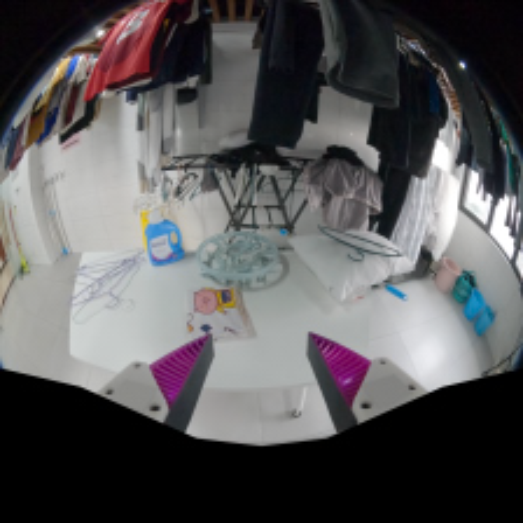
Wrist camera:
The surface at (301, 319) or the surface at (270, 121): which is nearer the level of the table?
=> the surface at (301, 319)
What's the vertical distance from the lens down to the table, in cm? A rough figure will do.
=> 49 centimetres
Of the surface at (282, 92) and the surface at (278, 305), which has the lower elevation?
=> the surface at (278, 305)
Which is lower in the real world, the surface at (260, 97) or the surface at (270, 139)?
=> the surface at (270, 139)
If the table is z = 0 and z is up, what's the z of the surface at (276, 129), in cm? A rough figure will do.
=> 51 centimetres
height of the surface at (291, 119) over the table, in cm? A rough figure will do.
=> 55 centimetres
